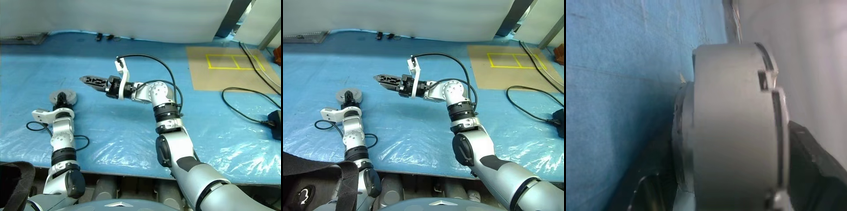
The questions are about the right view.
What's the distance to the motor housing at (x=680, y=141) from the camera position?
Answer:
around 71 millimetres
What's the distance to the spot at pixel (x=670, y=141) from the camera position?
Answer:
around 76 millimetres
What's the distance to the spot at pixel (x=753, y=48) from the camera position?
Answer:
around 75 millimetres
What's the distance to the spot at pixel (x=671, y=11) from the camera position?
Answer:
around 140 millimetres
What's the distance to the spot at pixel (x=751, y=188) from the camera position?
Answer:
around 60 millimetres
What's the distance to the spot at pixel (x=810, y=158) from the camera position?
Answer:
around 62 millimetres
